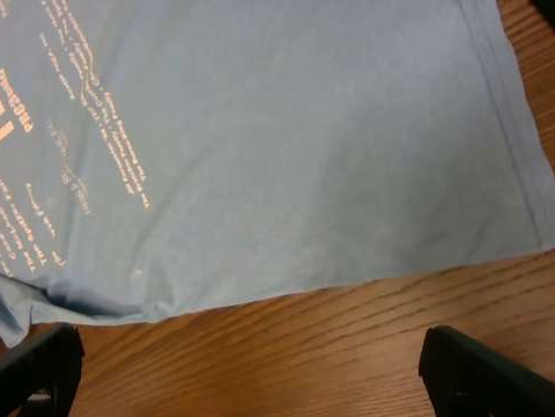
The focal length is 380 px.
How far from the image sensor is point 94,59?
10.88 inches

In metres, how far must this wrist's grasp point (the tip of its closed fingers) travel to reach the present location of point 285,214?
0.172

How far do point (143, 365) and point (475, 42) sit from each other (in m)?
0.363

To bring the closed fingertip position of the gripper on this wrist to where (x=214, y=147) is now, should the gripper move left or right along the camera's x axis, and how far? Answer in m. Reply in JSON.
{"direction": "left", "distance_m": 0.038}

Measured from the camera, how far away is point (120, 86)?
0.276 meters

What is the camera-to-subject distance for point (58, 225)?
334mm

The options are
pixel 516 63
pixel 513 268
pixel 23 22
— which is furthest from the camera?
pixel 23 22

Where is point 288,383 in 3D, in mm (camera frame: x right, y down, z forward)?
(8, 141, 303)

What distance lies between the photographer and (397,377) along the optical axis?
0.895ft

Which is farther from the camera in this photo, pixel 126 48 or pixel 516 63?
pixel 126 48

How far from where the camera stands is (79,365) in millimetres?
91

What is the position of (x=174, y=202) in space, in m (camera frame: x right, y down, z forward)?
(-0.081, -0.005, 0.289)

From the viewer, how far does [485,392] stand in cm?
7.4

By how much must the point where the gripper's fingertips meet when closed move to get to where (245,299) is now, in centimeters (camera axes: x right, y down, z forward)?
(-1.8, 3.7, 19.8)

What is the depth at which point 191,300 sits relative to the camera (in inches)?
12.19

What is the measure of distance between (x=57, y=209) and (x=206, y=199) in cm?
15.6

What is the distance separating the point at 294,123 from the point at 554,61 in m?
0.139

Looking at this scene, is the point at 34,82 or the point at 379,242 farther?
the point at 34,82

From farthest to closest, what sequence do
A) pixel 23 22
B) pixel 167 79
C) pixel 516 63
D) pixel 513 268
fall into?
pixel 23 22, pixel 167 79, pixel 513 268, pixel 516 63

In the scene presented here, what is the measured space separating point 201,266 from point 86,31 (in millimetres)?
201

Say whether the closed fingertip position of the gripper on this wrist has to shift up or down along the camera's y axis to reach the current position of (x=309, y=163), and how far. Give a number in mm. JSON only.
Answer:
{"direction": "up", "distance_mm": 64}

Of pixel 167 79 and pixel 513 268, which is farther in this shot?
pixel 167 79

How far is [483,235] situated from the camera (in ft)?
0.757

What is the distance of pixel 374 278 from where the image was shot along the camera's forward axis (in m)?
0.258

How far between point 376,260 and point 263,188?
90mm

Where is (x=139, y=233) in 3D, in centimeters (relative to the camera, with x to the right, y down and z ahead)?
(-11.6, 2.1, 30.8)

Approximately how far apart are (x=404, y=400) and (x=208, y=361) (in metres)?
0.158
